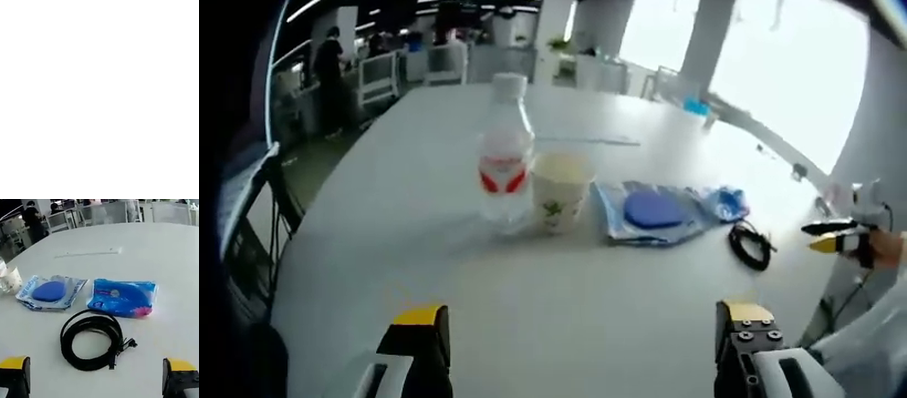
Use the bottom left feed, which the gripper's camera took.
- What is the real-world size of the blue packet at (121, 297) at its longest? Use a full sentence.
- The actual length of the blue packet at (121, 297) is close to 0.129 m.
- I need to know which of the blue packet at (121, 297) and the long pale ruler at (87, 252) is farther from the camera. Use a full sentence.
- Looking at the blue packet at (121, 297) and the long pale ruler at (87, 252), the one further back is the long pale ruler.
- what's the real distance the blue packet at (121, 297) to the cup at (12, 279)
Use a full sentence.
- The direct distance between the blue packet at (121, 297) and the cup at (12, 279) works out to 0.336 m.
